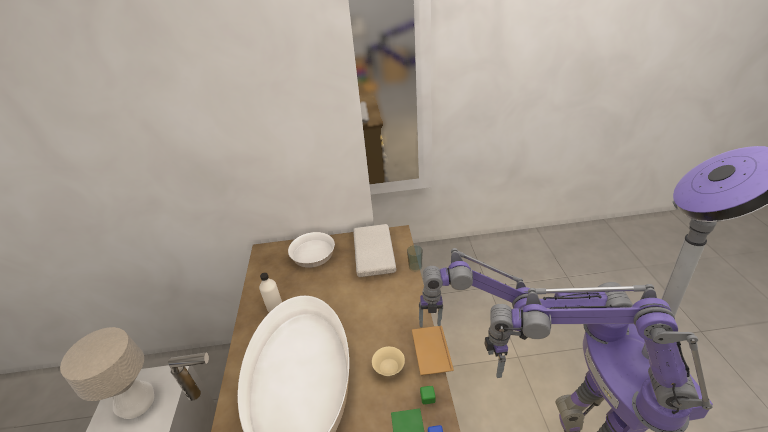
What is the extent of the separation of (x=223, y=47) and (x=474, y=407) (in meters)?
2.258

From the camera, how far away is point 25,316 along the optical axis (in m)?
2.529

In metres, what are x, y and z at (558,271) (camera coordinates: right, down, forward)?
(1.332, 0.424, 3.183)

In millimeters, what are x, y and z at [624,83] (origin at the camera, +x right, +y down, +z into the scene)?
(1669, -919, 2893)

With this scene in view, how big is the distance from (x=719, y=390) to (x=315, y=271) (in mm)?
2375

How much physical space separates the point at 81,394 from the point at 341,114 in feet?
5.349

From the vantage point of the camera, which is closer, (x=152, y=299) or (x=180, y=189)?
(x=180, y=189)

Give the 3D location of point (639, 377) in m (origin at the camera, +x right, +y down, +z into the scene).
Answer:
(0.927, 0.586, 1.513)

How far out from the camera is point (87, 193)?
208.1 cm

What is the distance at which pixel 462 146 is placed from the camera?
3055mm

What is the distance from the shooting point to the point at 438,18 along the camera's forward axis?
2513mm

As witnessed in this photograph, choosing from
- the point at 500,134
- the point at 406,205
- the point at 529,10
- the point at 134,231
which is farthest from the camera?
the point at 406,205

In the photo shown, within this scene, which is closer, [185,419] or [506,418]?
[185,419]

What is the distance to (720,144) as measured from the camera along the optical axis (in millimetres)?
3290

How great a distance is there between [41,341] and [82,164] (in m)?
1.464

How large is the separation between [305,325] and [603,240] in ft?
8.741

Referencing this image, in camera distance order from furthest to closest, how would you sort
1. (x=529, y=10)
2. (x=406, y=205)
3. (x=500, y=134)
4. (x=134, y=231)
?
(x=406, y=205) → (x=500, y=134) → (x=529, y=10) → (x=134, y=231)

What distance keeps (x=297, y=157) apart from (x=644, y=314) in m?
1.586

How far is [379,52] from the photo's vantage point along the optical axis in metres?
2.510

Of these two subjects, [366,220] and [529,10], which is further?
[529,10]

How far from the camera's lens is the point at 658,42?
2.745 metres

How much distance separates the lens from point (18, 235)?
2.184 meters

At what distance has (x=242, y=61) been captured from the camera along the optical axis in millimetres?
1786
